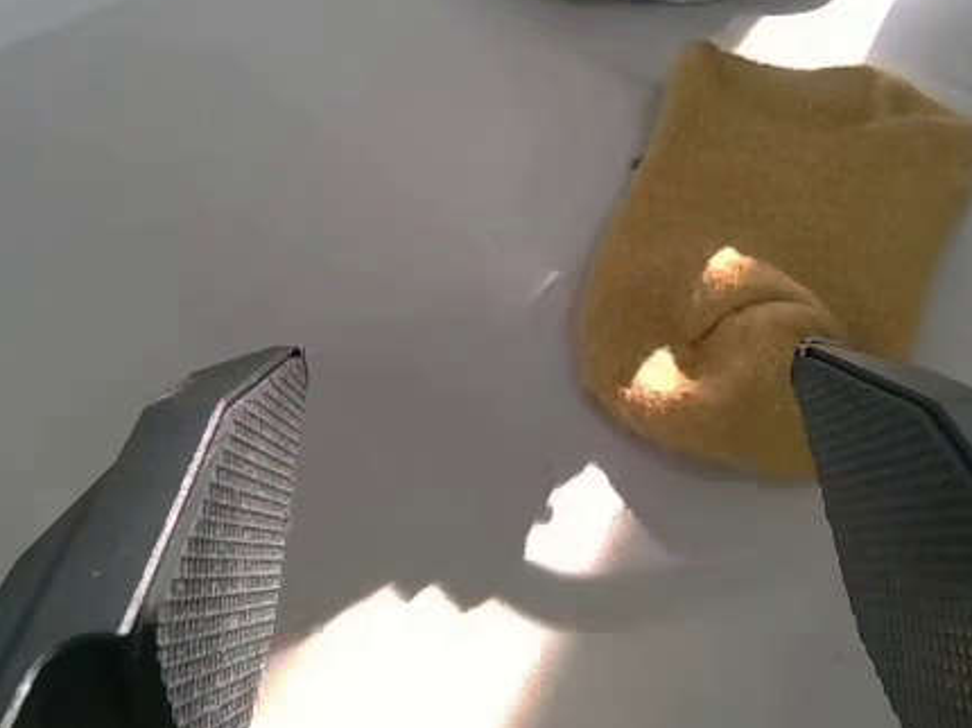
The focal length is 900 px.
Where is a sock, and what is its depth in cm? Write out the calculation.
Location: (792, 206)
Edge pixels: (626, 198), (916, 319)
Size in pixels = √((916 − 626)² + (319 − 198)²) = 314 px
True size ≈ 7.1 cm
Distance = focal length × true size ÷ size in pixels = 900 × 7.1 ÷ 314 = 20.4 cm
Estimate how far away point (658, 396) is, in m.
0.173
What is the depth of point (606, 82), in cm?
27.3
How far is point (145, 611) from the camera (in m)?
0.061
